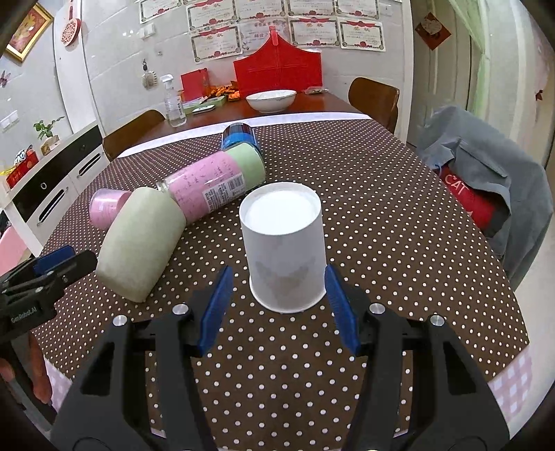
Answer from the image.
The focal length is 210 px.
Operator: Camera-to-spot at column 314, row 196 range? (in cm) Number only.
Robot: 14.0
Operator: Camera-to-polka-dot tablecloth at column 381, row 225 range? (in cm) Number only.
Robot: 22.9
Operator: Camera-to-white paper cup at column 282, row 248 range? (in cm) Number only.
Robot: 12.7
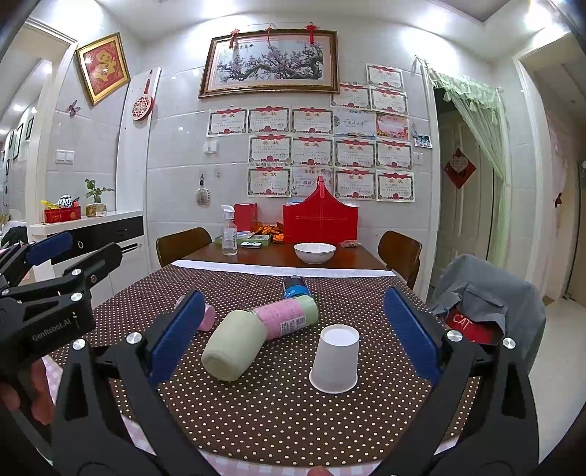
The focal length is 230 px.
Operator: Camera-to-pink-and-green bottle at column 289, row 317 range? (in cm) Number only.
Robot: 38.8
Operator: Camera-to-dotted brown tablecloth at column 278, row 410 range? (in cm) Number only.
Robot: 22.3
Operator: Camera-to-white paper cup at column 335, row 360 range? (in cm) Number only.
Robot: 25.3
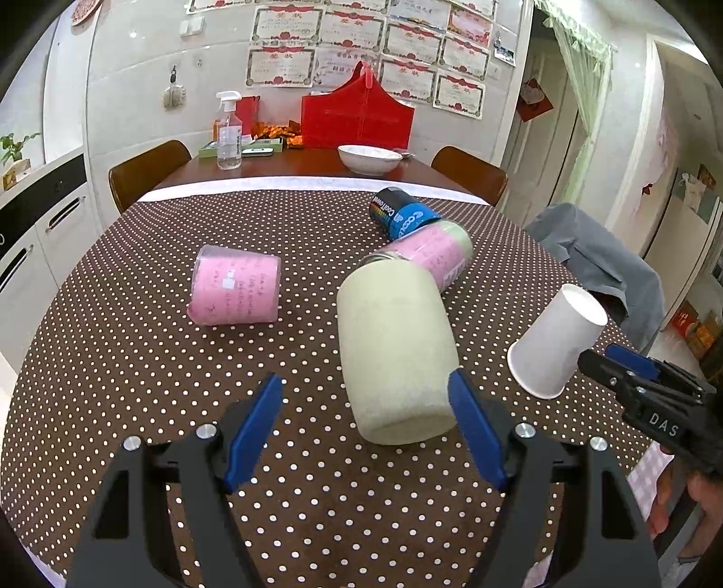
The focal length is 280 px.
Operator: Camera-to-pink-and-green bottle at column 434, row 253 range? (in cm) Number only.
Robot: 24.2
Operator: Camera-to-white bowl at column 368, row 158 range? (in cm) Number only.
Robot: 60.3
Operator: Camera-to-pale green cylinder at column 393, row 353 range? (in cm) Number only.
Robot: 14.6
